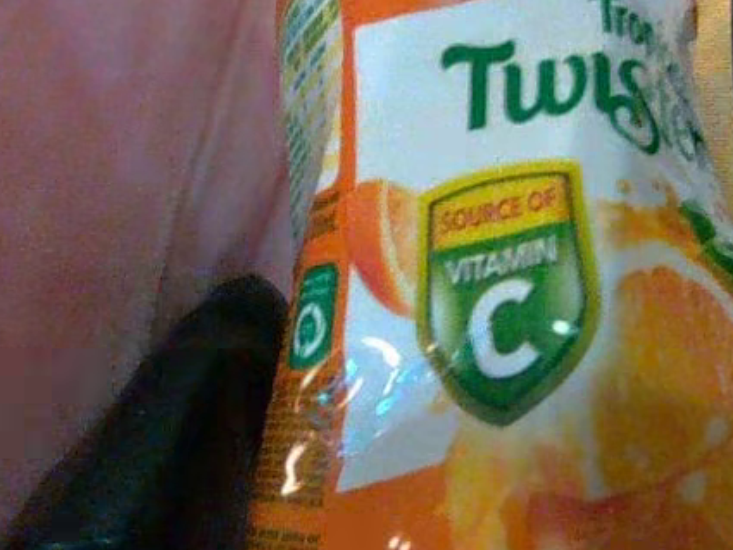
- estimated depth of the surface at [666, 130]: 0.068 m.
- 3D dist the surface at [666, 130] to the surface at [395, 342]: 0.035 m.
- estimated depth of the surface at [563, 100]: 0.065 m.
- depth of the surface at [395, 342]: 0.064 m.
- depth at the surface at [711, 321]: 0.061 m.
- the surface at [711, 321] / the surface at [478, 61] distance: 0.033 m.
